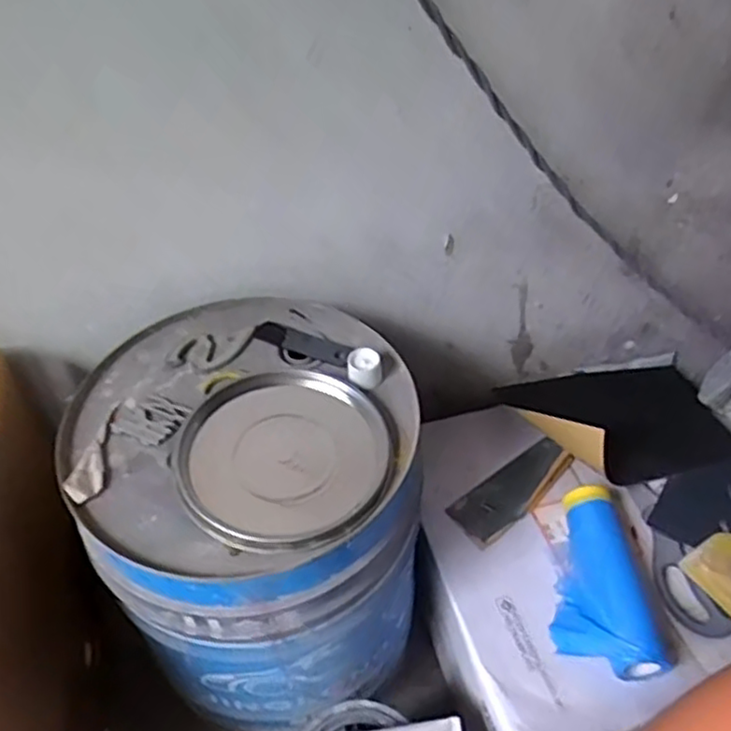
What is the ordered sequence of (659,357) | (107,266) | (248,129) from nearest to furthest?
(248,129) → (107,266) → (659,357)

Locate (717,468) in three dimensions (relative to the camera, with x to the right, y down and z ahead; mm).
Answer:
(356, 104, 691)

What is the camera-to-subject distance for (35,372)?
644mm

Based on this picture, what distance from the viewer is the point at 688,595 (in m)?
0.591

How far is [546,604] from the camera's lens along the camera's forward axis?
0.596m

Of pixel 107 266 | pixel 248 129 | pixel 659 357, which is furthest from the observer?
pixel 659 357

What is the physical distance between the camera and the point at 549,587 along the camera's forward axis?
1.995ft

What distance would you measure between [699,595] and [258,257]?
482 millimetres

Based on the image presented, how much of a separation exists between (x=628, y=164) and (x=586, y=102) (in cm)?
9.9

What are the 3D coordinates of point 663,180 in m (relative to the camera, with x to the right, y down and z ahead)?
(0.286, -0.178, 0.657)

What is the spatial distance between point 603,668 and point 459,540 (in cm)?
15.8

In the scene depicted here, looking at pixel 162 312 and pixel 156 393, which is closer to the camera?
pixel 156 393

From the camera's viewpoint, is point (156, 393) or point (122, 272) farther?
point (122, 272)

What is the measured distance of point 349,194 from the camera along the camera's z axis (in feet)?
1.892

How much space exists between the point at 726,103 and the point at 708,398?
0.330 metres

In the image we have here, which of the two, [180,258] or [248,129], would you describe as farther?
[180,258]

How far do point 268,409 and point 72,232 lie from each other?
237mm

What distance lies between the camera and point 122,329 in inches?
24.32

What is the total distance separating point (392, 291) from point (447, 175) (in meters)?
0.135

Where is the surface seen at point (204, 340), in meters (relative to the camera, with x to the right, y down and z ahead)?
(-0.133, -0.020, 0.564)

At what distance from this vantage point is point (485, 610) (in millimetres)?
591

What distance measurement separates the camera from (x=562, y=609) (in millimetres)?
586

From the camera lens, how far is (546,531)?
65.1 centimetres
